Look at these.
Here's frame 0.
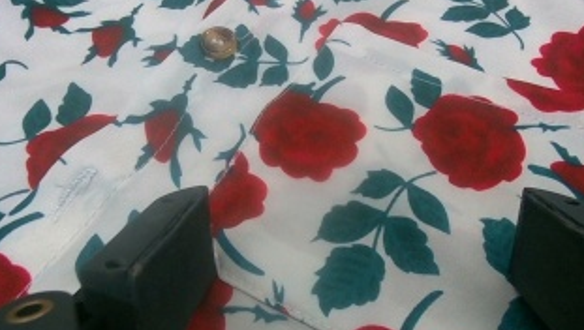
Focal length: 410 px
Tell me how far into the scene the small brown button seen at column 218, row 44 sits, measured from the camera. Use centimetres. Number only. 14.8
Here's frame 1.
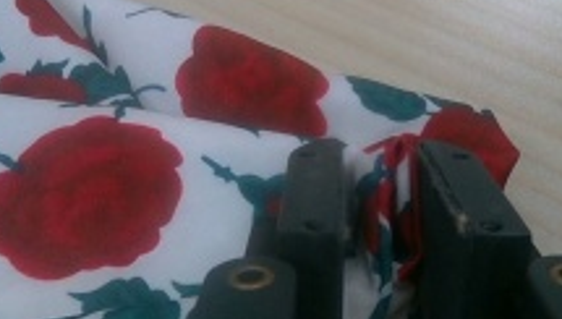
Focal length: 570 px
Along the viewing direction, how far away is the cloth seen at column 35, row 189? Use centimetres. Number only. 11.5
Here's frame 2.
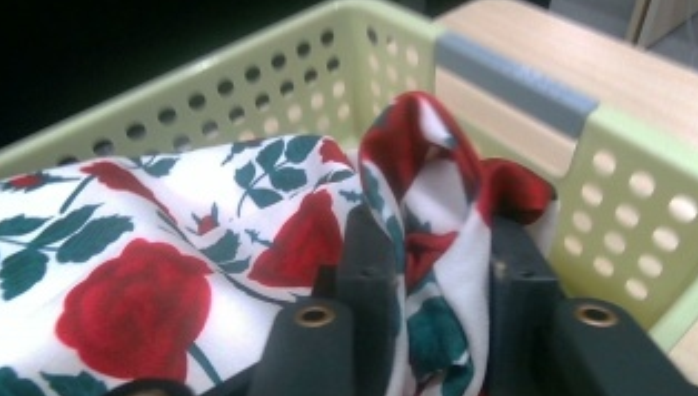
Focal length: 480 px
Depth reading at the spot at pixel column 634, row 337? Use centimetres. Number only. 6.2
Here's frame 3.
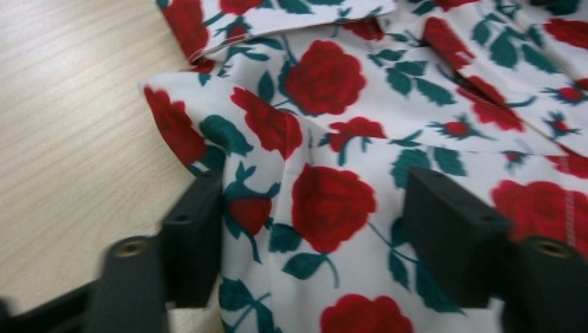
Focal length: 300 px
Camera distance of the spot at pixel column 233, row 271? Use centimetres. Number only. 7.9
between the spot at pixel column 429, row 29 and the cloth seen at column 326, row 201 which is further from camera spot at pixel column 429, row 29
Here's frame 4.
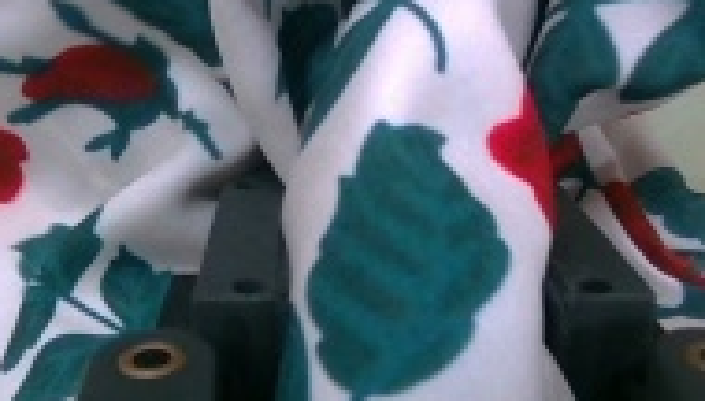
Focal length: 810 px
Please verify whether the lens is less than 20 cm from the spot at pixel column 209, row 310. Yes
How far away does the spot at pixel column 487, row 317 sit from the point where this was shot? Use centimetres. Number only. 6.8
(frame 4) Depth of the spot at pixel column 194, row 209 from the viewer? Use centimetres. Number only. 9.4
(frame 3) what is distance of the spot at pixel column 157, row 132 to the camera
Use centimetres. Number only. 12.6
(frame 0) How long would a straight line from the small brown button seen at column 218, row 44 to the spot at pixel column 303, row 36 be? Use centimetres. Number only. 3.0
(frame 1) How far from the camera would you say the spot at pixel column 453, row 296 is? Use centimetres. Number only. 7.5
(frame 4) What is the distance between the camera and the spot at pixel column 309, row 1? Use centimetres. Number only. 9.4
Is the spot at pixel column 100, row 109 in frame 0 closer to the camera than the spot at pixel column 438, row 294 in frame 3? No
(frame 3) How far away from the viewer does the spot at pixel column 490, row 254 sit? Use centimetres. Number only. 6.5
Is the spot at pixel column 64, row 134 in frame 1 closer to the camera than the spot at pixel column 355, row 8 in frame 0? Yes
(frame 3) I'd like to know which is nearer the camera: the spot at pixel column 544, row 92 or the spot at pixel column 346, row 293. spot at pixel column 346, row 293
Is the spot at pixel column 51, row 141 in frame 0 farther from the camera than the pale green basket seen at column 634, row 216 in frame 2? No
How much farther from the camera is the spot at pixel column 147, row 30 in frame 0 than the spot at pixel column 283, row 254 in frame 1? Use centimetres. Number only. 8.4
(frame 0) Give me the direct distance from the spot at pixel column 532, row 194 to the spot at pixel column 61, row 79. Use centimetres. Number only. 14.8
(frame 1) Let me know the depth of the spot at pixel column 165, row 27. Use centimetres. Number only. 13.7
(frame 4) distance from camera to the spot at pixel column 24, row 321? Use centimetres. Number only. 9.2
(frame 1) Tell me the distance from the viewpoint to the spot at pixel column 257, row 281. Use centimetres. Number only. 7.0
